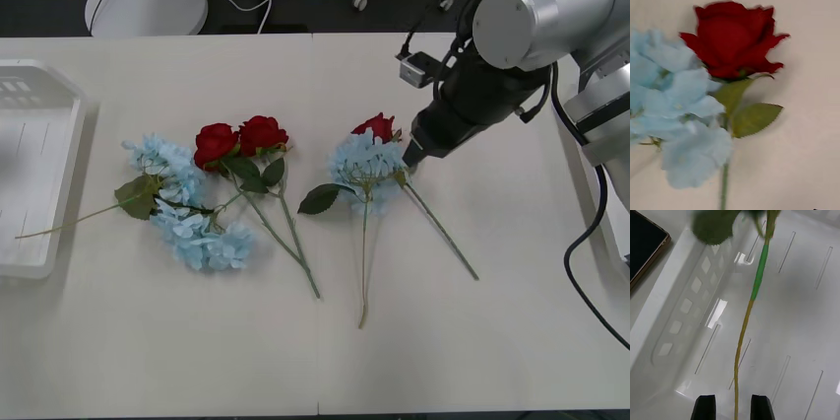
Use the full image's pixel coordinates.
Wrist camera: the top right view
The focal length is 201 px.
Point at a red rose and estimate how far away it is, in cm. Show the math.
Pixel: (732, 39)
Opposite edges: (728, 79), (739, 3)
Apparent size = sqrt((739 - 728)^2 + (79 - 3)^2) = 77 px
Actual size ≈ 5.9 cm
Distance from the camera = focal length * actual size / apparent size = 201 * 5.9 / 77 = 15.4 cm
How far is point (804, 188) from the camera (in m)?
0.241
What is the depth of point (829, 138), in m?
0.222
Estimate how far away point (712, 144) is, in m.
0.151
